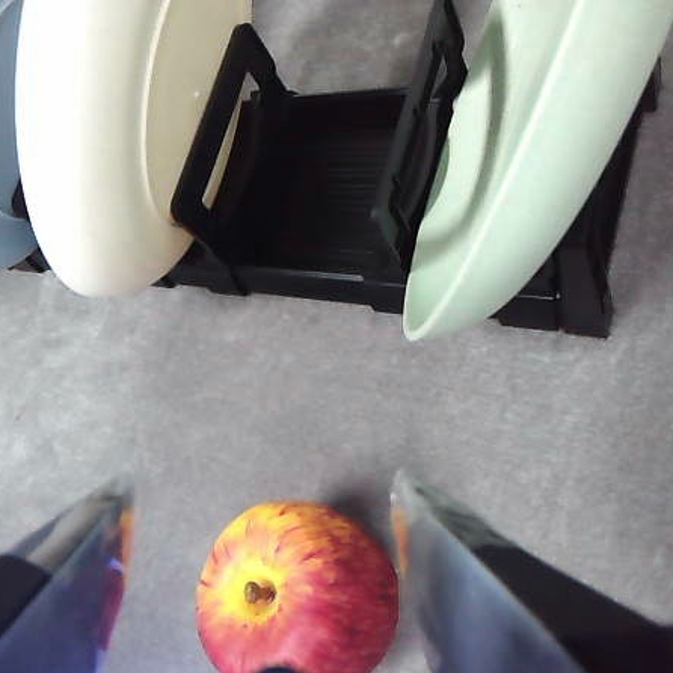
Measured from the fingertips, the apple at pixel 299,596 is 112mm away.
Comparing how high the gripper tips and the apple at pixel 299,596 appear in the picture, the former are higher.
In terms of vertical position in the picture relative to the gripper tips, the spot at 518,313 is further up.
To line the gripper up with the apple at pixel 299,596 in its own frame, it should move 11mm to the right and 86mm down.
